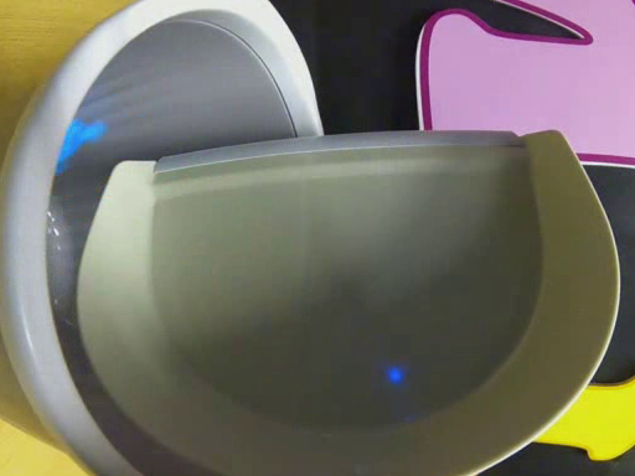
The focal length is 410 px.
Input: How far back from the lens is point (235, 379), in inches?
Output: About 5.6 in.
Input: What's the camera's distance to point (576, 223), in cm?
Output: Its depth is about 12.8 cm.
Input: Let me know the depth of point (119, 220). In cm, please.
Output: Roughly 15.5 cm from the viewpoint.
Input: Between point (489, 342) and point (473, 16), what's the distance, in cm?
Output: Straight line: 34.4 cm.
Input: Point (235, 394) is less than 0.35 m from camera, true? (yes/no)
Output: yes
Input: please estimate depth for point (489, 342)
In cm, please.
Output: Roughly 13.2 cm from the viewpoint.
